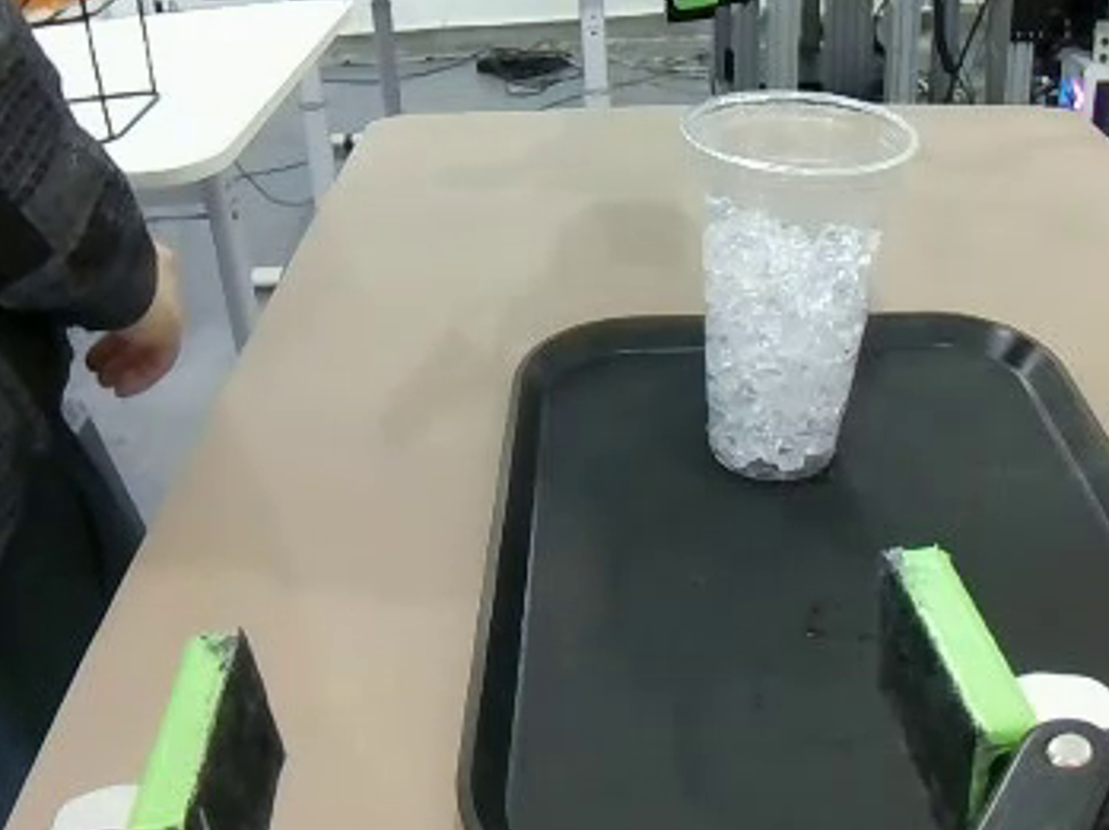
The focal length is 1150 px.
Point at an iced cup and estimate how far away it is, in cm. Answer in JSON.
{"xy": [789, 284], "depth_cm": 42.3}
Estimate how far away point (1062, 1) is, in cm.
257.6
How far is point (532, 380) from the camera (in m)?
0.540
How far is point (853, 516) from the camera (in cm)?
45.0
